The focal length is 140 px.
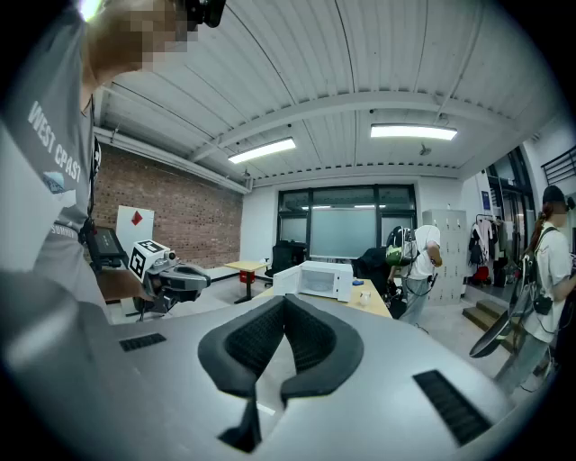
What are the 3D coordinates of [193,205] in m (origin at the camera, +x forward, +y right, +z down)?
(2.688, -2.132, -0.491)

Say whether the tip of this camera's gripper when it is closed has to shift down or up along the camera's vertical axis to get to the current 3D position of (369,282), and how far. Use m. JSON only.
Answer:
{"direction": "down", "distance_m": 0.606}

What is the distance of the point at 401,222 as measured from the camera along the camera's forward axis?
272.4cm

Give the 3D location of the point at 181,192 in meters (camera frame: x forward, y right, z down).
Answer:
(2.410, -2.256, -0.750)

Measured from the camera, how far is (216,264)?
10.845 feet

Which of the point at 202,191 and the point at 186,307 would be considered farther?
the point at 202,191

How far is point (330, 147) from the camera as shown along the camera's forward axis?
7.536ft

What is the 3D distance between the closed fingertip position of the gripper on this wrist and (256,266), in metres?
2.261

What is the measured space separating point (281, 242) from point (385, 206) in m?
2.814

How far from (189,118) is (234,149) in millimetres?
1043

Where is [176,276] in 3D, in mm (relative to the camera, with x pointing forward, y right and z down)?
(231, -234, 104)

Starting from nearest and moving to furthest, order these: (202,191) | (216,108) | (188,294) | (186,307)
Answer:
1. (188,294)
2. (216,108)
3. (186,307)
4. (202,191)

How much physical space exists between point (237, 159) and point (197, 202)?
4.888 ft

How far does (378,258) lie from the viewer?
5.473 feet

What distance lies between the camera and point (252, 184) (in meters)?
3.921

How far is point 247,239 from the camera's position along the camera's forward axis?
4036 millimetres

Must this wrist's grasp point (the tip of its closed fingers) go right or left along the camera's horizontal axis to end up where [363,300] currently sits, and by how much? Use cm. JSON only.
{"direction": "right", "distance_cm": 59.0}

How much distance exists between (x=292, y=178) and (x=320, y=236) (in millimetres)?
1718

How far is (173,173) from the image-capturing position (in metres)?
2.186

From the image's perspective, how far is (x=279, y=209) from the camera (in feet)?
13.286

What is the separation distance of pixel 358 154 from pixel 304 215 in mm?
2030

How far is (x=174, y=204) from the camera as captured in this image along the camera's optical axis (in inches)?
89.80

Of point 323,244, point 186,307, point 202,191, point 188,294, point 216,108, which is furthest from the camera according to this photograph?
point 323,244

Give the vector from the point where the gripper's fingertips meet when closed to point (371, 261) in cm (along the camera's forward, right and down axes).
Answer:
(152.2, 112.9, 40.4)

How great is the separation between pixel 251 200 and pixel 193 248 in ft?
7.120

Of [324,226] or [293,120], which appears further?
[324,226]

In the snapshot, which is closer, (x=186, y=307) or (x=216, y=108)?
(x=216, y=108)
